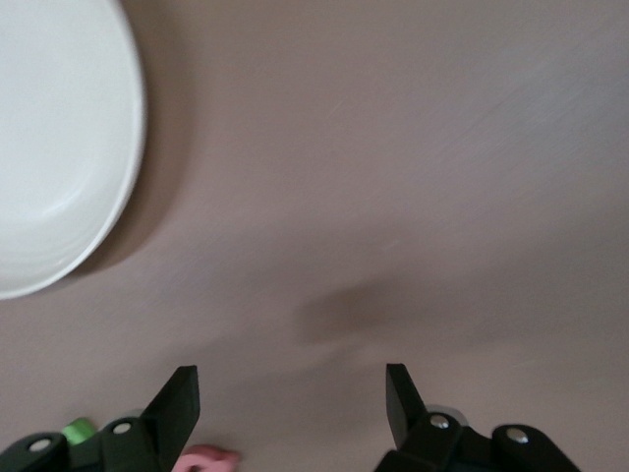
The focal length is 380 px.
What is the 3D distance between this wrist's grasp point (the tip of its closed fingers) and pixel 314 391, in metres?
0.05

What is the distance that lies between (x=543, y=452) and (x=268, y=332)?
0.455ft

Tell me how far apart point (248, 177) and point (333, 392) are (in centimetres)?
12.2

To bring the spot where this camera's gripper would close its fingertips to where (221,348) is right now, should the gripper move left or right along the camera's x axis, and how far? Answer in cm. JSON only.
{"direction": "left", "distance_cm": 4.2}

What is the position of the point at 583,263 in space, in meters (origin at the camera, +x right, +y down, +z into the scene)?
(0.123, 0.012, 0.174)

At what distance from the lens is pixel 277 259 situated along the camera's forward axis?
0.20 m

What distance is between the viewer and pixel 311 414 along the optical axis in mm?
205

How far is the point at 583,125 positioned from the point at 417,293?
0.11 meters

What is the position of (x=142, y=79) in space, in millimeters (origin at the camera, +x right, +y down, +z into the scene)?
(-94, -86, 205)

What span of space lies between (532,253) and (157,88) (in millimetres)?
208

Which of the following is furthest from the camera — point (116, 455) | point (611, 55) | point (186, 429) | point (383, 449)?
point (383, 449)

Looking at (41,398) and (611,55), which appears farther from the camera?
(41,398)

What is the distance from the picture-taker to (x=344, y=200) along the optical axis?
191 mm

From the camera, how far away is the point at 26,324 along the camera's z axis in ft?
0.76

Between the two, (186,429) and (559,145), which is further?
(559,145)

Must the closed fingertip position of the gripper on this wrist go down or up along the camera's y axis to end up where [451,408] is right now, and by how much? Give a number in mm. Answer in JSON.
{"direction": "down", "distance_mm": 27}

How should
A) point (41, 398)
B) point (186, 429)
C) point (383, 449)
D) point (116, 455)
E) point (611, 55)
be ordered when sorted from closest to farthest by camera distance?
point (116, 455) → point (186, 429) → point (611, 55) → point (383, 449) → point (41, 398)

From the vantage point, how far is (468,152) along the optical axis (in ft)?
0.59

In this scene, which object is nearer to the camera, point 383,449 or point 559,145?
point 559,145

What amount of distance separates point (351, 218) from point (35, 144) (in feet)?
0.61

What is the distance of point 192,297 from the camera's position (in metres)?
0.21

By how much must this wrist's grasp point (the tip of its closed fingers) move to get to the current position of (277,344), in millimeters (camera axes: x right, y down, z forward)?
(-10, -2, 41)

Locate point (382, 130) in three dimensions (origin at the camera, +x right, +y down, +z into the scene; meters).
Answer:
(0.032, -0.052, 0.185)

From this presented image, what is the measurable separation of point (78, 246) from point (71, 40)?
4.36 inches

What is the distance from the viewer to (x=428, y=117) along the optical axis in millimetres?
181

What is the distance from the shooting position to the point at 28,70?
21.1 centimetres

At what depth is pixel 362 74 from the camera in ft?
0.61
